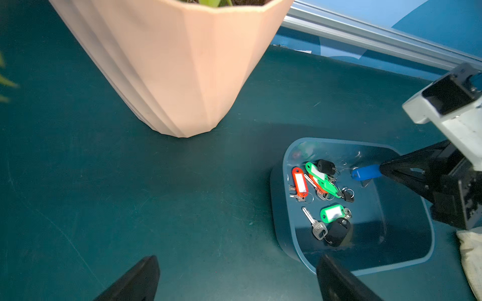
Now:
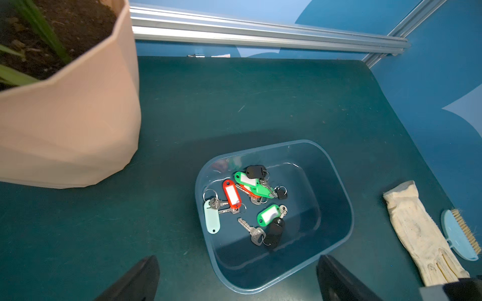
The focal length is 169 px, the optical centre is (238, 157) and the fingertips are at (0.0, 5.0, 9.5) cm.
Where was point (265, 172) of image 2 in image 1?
[334, 170]
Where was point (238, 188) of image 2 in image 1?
[306, 178]
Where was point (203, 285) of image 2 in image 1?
[262, 259]
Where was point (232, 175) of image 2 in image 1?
[302, 164]
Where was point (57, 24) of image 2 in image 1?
out of view
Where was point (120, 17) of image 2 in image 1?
out of view
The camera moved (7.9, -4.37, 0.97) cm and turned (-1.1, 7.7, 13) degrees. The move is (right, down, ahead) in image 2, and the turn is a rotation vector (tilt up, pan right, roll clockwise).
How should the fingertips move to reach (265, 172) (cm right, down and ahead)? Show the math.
In image 1: (334, 170)
Lens distortion: small
With the camera's turn undone = (334, 170) rotated by (1.1, -7.7, -13) degrees = (306, 148)
Shift in x = 306 - 265 = 41 px
Pixels from centre = 306 - 238 = 68 px
Depth = (focal length * move right - pixels from centre * move ahead) / shift = (169 * 7.9 - 68 * 0.97) / 41 = (1335.1 - 65.96) / 41 = 1269.14 / 41 = 31.0 cm
Right of the camera ~ 4.9 cm
Down from the camera ~ 2.5 cm
Offset = (right, down, depth) - fingertips = (4.9, 2.5, 31.0) - (0.0, 5.0, 9.5) = (4.9, -2.5, 21.5) cm
Would closing now pinch that exact spot? no
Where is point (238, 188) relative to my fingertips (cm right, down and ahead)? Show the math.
In image 1: (306, 178)
Lens distortion: small
With the camera's turn undone = (306, 178) rotated by (1.1, -7.7, -13) degrees = (283, 161)
Shift in x = 283 - 238 = 45 px
Pixels from centre = 283 - 238 = 45 px
Depth = (focal length * move right - pixels from centre * move ahead) / shift = (169 * 7.9 - 45 * 0.97) / 45 = (1335.1 - 43.65) / 45 = 1291.45 / 45 = 28.7 cm
Right of the camera ~ 0.0 cm
Down from the camera ~ 5.0 cm
Offset = (right, down, depth) - fingertips = (0.0, 5.0, 28.7) - (0.0, 5.0, 9.5) = (0.0, 0.0, 19.2) cm
Would closing now pinch that exact spot? no
